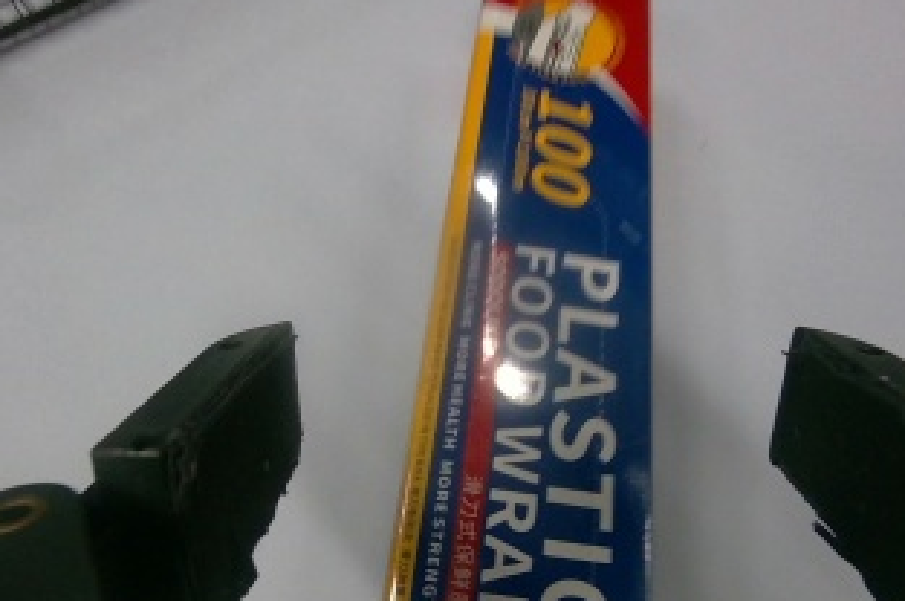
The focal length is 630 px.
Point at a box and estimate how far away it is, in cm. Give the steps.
Pixel: (542, 362)
Opposite edges: (428, 330), (651, 335)
Size in the image = sqrt((651 - 428)^2 + (335 - 330)^2) = 223 px
True size ≈ 5.2 cm
Depth = focal length * true size / size in the image = 630 * 5.2 / 223 = 14.7 cm
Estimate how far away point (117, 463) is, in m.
0.06
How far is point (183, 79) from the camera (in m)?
0.24
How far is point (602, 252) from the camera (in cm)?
15.6
